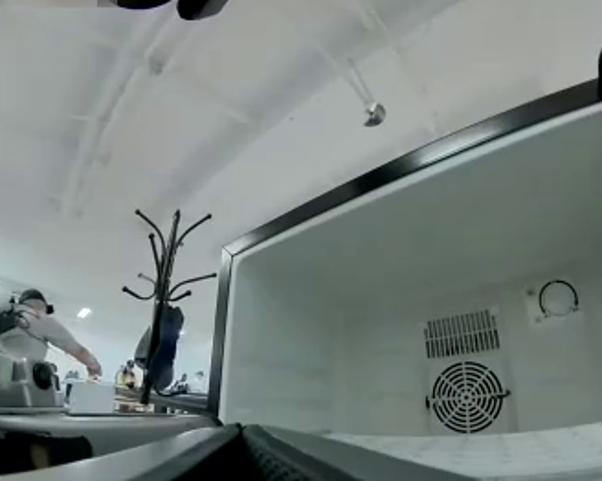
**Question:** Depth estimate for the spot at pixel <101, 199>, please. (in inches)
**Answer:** approx. 149.9 inches

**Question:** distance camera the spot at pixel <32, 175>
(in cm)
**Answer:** approx. 310.9 centimetres

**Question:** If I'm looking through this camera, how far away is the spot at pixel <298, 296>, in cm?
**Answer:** approx. 36.3 centimetres

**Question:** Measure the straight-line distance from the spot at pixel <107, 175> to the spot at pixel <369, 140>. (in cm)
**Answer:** approx. 375.8 centimetres

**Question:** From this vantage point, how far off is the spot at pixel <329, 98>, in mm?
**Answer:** approx. 3283 millimetres

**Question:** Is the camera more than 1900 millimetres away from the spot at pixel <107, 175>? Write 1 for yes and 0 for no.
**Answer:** 1

